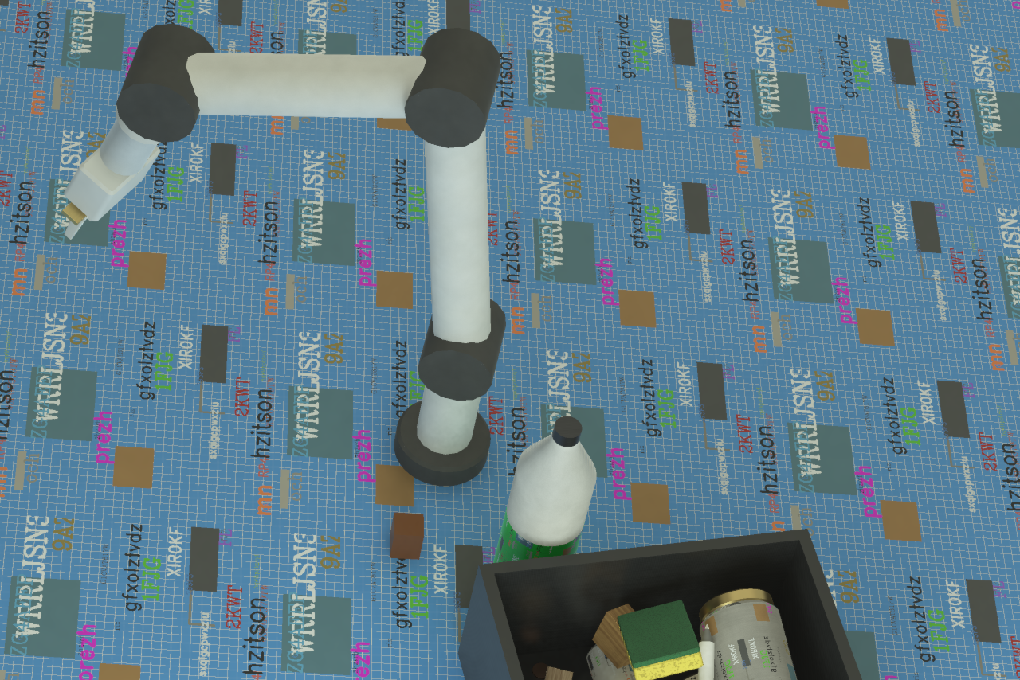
So how far away from us is the bottle at (x=548, y=497) in this picture, in meters? Roughly is fine. Use a full sentence.
The distance from the camera to the bottle at (x=548, y=497) comes out to 3.4 m.
Please compute the straight-line distance between the block at (x=406, y=536) and the sponge at (x=660, y=641). Measure in meters. Roughly is fine. Use a full sentence.
The real-world distance between the block at (x=406, y=536) and the sponge at (x=660, y=641) is approximately 0.4 m.
How far into the scene is the sponge at (x=660, y=641), counting from the camera, in meters? Roughly is fine. Use a full sentence.
The camera is separated from the sponge at (x=660, y=641) by 3.3 m.
From this vantage point, how far off is the jar at (x=747, y=636), in meters? Roughly is fine. Use a full sentence.
Measured from the camera, the jar at (x=747, y=636) is 3.4 m away.
Give me the depth of the spot at (x=143, y=555). Measure in meters. Roughly is fine. Use a full sentence.
The spot at (x=143, y=555) lies at roughly 3.5 m from the camera.
